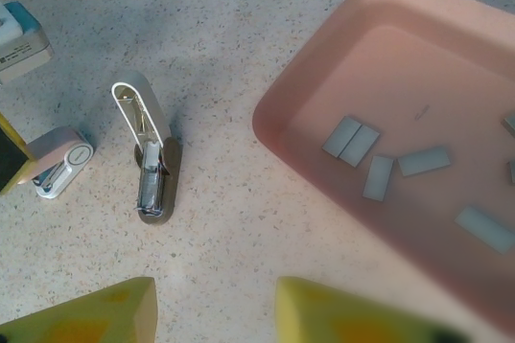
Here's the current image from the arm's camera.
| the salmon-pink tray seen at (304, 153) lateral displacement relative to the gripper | Right 6.2 cm |
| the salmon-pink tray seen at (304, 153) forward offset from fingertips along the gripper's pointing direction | 16.0 cm |
